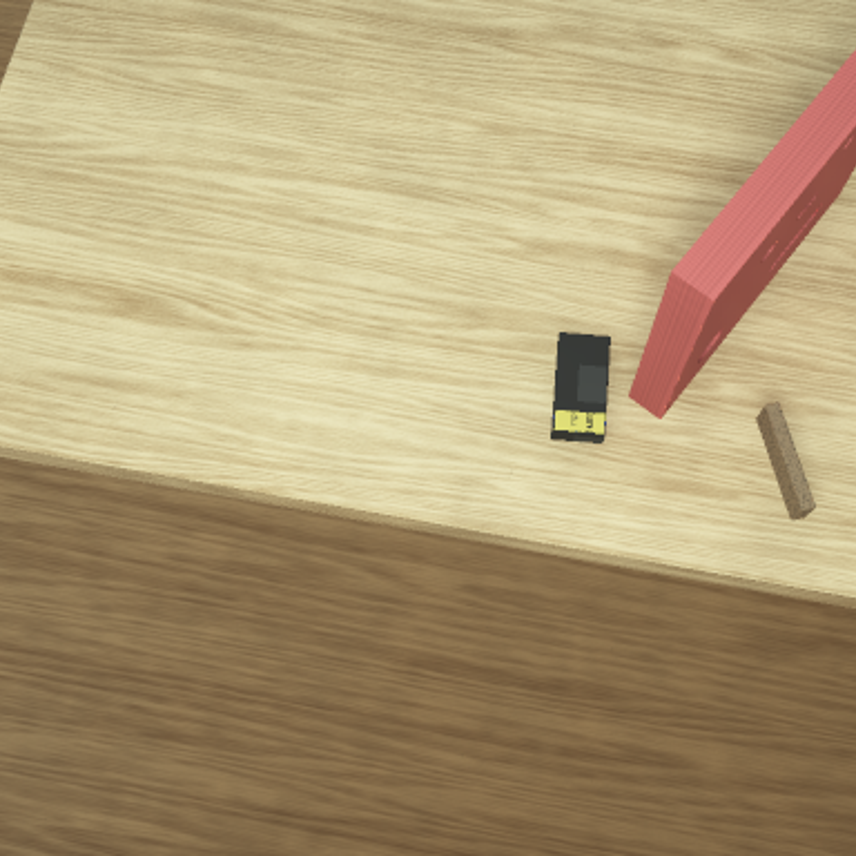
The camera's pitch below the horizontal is 71°.
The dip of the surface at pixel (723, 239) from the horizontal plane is 0°.
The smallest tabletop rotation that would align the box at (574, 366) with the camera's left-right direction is 84°.
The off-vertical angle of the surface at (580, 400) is 90°.
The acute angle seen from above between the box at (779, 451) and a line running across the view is 77°.
